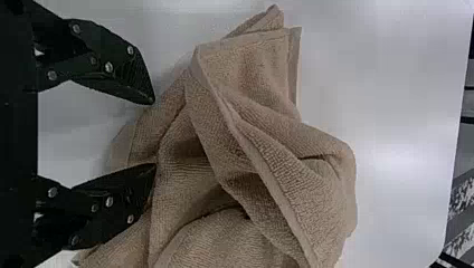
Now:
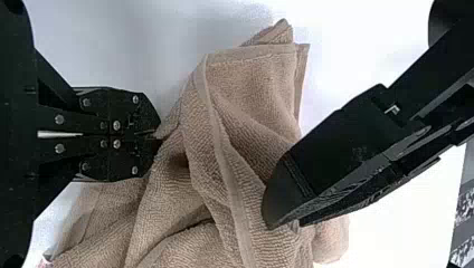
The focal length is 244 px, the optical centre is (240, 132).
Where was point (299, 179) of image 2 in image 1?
moved
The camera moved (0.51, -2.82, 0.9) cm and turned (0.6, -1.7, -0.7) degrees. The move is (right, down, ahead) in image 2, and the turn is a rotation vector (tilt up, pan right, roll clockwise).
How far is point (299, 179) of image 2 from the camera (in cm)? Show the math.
In image 1: it moved, so can't triangulate
Depth by eye ~ 10.7 cm
